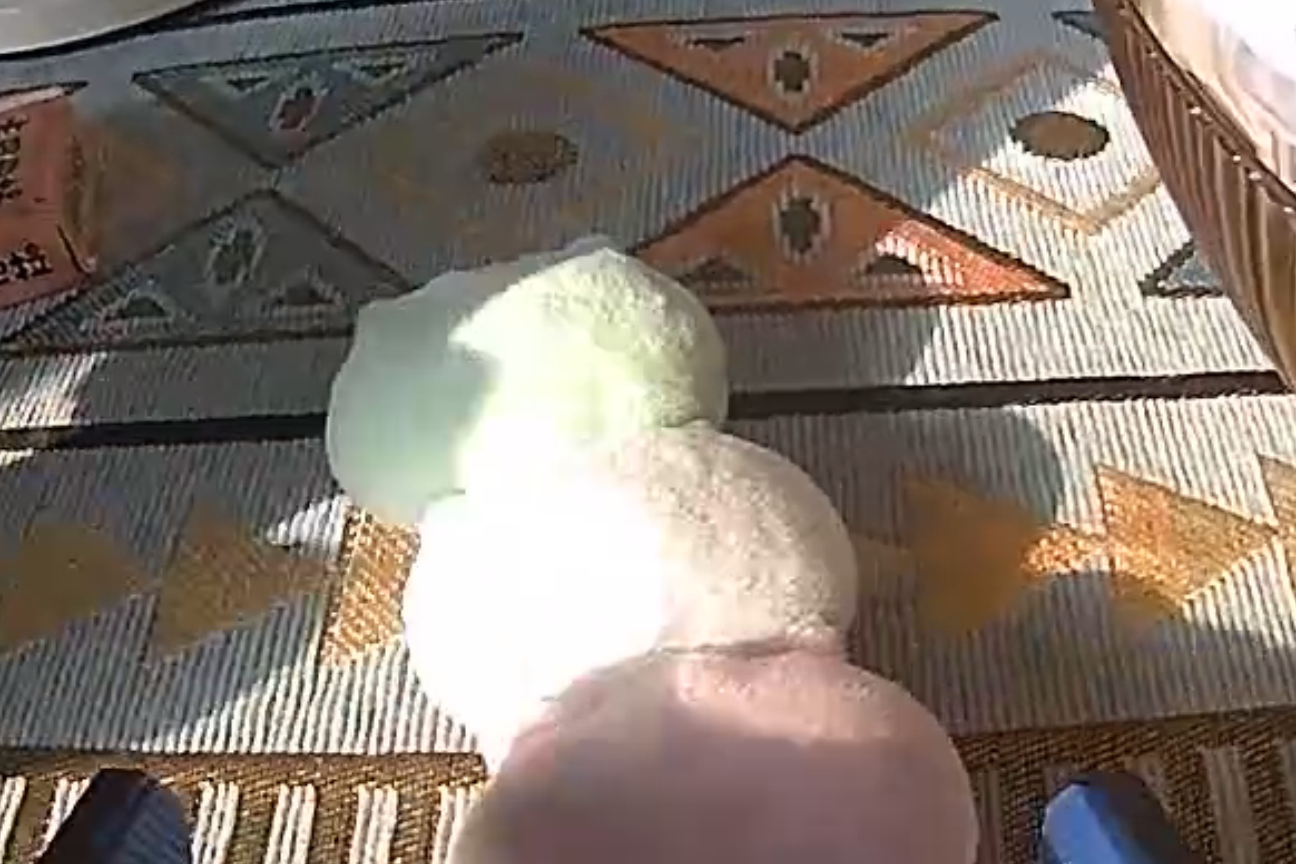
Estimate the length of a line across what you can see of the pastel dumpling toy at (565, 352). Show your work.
Physical span ≈ 5.3 cm
Endpoints: (327, 434), (700, 306)
Apparent span = √((700 - 327)² + (434 - 306)²) = 394 px
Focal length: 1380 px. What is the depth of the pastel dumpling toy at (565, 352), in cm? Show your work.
Depth = focal length · physical span / apparent span = 1380 · 5.3 / 394 = 18.6 cm
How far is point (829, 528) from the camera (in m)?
0.16
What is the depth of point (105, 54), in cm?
29.4
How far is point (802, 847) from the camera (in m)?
0.13
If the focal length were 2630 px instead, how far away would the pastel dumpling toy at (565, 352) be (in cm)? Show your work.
Depth = focal length · physical span / apparent span = 2630 · 5.3 / 394 = 35.4 cm
